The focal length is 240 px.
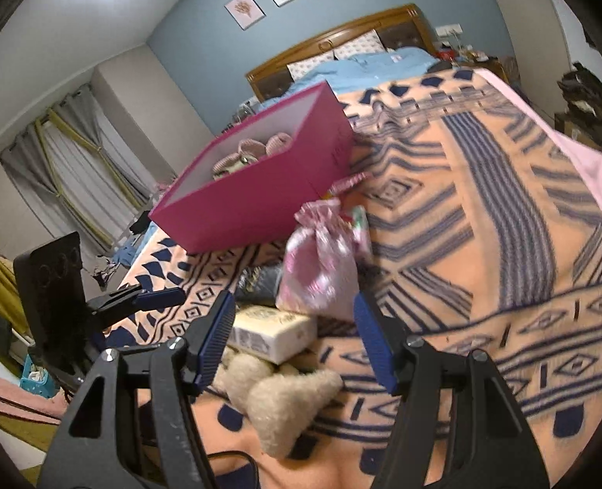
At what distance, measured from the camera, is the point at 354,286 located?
0.566 ft

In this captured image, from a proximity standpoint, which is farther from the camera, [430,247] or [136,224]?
[136,224]

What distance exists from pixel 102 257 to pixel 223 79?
2.253 meters

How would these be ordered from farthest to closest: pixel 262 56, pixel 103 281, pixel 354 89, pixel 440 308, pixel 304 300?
pixel 262 56, pixel 103 281, pixel 354 89, pixel 304 300, pixel 440 308

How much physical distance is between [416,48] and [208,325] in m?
1.830

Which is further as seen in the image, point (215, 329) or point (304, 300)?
point (304, 300)

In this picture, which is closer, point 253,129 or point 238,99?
point 253,129

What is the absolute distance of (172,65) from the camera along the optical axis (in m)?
1.965

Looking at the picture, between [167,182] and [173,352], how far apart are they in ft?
9.426

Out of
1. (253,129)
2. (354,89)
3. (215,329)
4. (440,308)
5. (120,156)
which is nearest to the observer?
(215,329)

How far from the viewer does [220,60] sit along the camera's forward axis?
73.84 inches

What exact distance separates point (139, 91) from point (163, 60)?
0.599 metres

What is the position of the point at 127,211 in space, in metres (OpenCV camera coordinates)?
(-1.929, -0.353, 2.130)

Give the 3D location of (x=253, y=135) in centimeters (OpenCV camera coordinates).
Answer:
(-9.4, -21.4, 43.2)

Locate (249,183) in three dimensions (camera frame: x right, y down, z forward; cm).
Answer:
(-5.0, -5.9, 22.3)

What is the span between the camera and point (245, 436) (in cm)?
14.2

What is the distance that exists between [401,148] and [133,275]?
0.642m

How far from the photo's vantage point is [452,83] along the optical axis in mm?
320

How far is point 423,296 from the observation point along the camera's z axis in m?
0.158

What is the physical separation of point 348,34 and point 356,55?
0.392 metres

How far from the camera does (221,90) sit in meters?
2.180

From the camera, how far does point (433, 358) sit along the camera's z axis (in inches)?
2.57

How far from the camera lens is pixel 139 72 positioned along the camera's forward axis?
1.726 m
